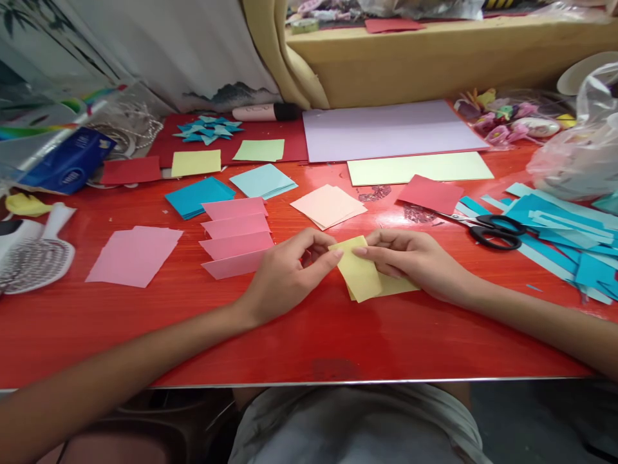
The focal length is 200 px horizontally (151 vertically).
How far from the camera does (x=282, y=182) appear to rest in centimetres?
31.8

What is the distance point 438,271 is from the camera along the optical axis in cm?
15.8

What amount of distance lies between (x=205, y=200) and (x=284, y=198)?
0.385 ft

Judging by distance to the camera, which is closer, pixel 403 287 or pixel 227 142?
pixel 403 287

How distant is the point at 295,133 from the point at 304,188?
7.21 inches

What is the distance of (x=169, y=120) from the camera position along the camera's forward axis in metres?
0.435

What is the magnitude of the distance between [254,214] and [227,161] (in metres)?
0.189

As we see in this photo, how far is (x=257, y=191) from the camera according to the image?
0.310m

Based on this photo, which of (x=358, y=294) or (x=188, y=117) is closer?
(x=358, y=294)

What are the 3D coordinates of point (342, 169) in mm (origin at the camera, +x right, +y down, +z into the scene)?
(54, -133, 331)

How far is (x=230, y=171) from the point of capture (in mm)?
348

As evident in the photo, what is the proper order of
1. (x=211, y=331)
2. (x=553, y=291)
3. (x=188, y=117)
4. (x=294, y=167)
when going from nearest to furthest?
(x=211, y=331) < (x=553, y=291) < (x=294, y=167) < (x=188, y=117)

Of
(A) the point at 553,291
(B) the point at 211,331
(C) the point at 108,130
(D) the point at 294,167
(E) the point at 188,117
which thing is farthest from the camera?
(E) the point at 188,117

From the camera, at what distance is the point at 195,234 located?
0.911 feet

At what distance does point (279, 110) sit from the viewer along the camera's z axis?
42.1 centimetres

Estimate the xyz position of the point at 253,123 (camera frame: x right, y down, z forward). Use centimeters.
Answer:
(-11.4, -29.6, 43.4)

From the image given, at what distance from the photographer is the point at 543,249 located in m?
0.226

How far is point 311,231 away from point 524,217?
27.5 centimetres

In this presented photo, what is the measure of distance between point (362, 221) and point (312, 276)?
14.3 cm

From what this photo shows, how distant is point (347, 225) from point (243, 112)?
0.388 metres

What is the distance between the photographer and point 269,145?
383mm

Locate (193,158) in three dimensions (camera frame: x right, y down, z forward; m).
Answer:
(-0.199, -0.167, 0.363)

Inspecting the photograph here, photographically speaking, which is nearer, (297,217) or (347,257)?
(347,257)
